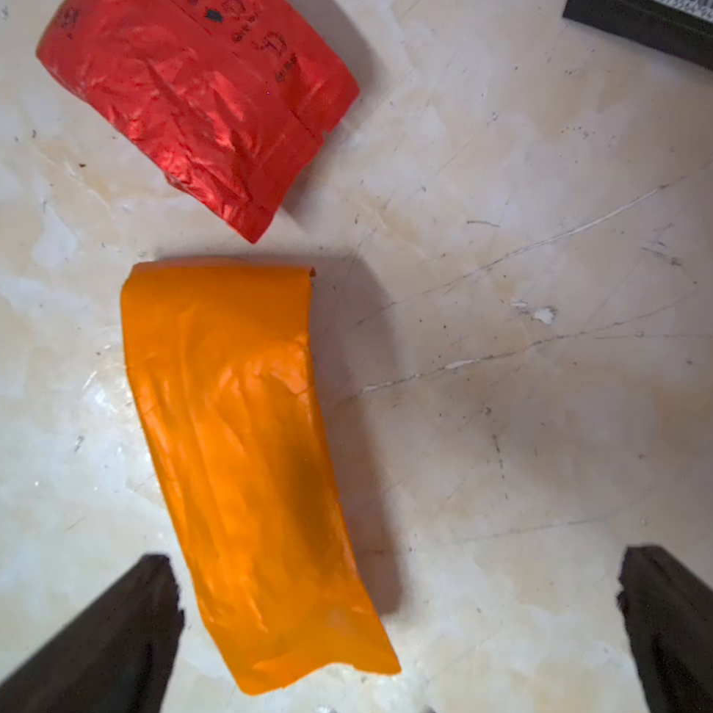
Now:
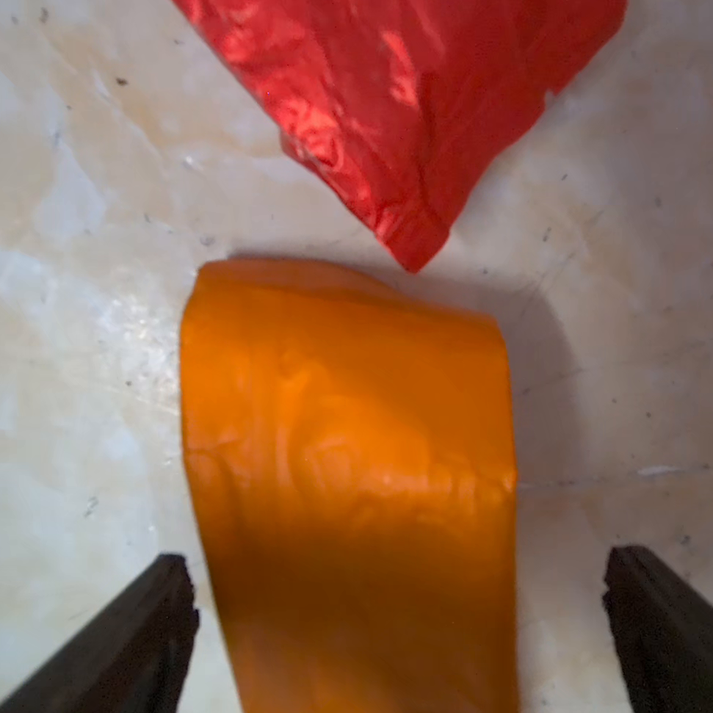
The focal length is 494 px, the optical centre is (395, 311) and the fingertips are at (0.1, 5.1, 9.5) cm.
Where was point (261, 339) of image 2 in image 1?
[167, 294]
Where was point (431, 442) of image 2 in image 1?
[260, 329]
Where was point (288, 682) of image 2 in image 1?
[207, 521]
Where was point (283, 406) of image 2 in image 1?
[181, 328]
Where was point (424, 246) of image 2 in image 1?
[256, 225]
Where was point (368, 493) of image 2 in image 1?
[232, 368]
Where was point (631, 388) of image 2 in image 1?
[429, 310]
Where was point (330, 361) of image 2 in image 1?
[205, 298]
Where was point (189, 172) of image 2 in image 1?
[127, 213]
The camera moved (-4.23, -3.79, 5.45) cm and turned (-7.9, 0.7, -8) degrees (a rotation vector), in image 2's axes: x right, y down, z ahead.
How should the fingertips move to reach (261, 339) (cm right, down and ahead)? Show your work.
In image 1: (167, 294)
Lens distortion: small
With the camera's turn undone = (167, 294) rotated by (7.9, -0.7, 8) degrees = (165, 192)
Parallax in y = 192 - 339 = -147 px
Pixels from centre = 192 - 311 = -119 px
Depth = (focal length * move down - pixels from centre * move ahead) / parallax = (494 * (-3.79) - (-119) * 5.45) / (-147) = (-1872.26 - (-648.55)) / (-147) = -1223.71 / (-147) = 8.3 cm
Right of the camera = (x - centre x) * depth / focal length = (261 - 395) * 8.3 / 494 = -2.3 cm
Down from the camera = (y - centre y) * depth / focal length = (339 - 311) * 8.3 / 494 = 0.5 cm
Offset = (right, down, depth) - fingertips = (-2.3, 0.5, 8.3) - (0.1, 5.1, 9.5) = (-2.4, -4.6, -1.2) cm
Is that point where the fingertips would close? no
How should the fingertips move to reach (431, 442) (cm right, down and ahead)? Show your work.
In image 1: (260, 329)
Lens distortion: small
With the camera's turn undone = (260, 329) rotated by (7.9, -0.7, 8) degrees = (256, 241)
Parallax in y = 241 - 442 = -201 px
Pixels from centre = 241 - 311 = -70 px
Depth = (focal length * move down - pixels from centre * move ahead) / parallax = (494 * (-3.79) - (-70) * 5.45) / (-201) = (-1872.26 - (-381.5)) / (-201) = -1490.76 / (-201) = 7.4 cm
Right of the camera ~ 0.5 cm
Down from the camera ~ 1.8 cm
Offset = (right, down, depth) - fingertips = (0.5, 1.8, 7.4) - (0.1, 5.1, 9.5) = (0.4, -3.3, -2.1) cm
Is that point where the fingertips would close? no
